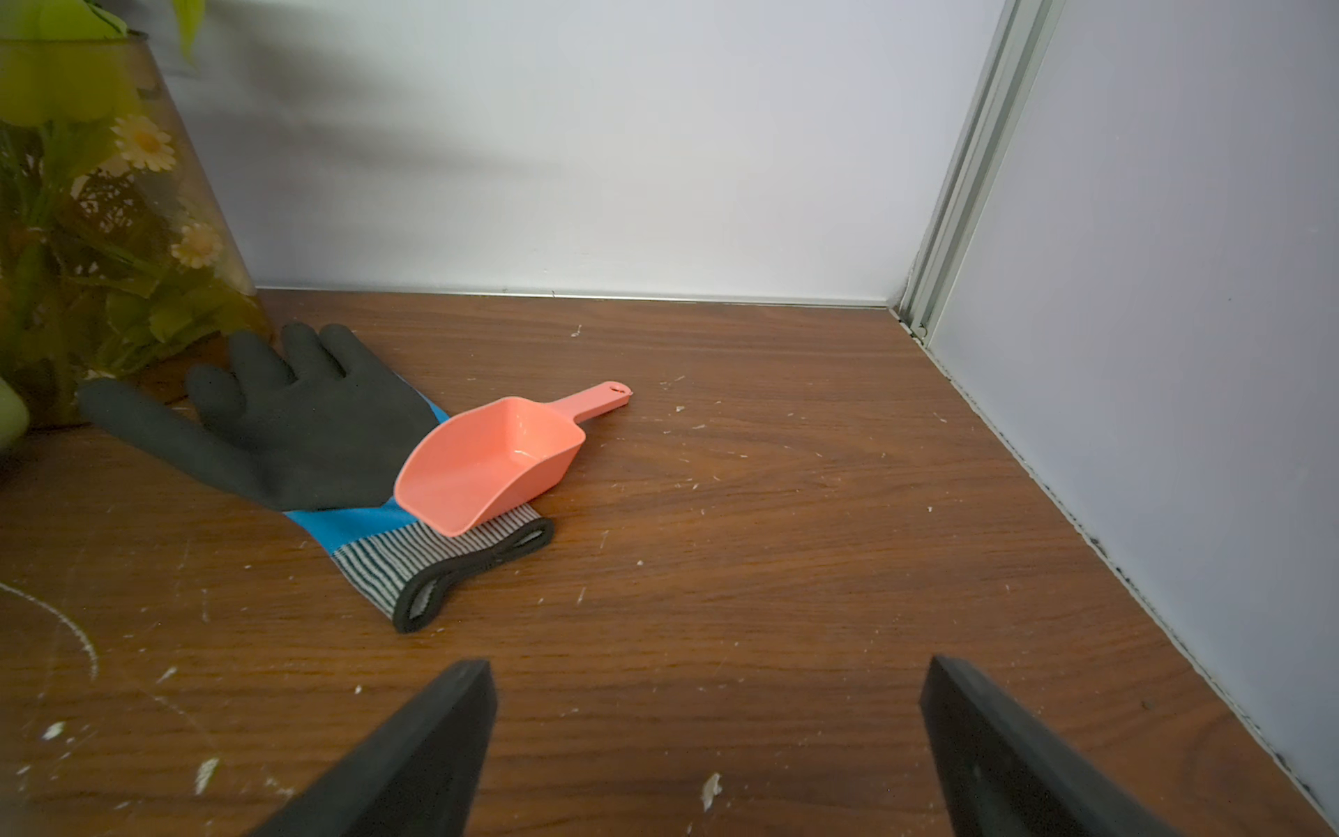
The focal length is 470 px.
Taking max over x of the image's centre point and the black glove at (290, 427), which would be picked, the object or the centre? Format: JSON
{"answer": "the centre"}
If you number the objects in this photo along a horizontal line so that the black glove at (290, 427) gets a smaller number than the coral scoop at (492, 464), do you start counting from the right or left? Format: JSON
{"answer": "left"}
